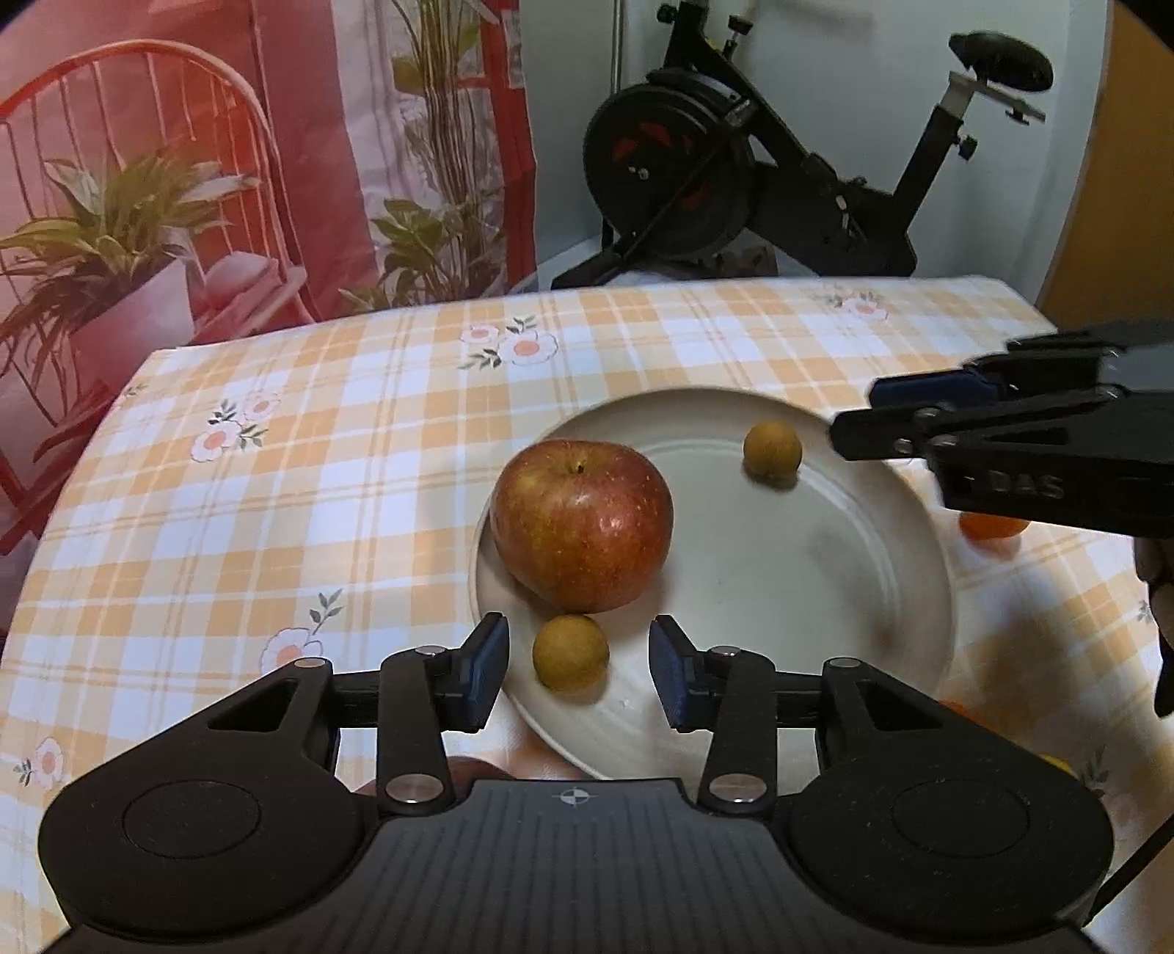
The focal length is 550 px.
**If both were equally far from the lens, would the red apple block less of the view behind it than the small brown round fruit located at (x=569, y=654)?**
No

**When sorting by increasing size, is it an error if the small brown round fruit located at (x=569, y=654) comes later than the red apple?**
Yes

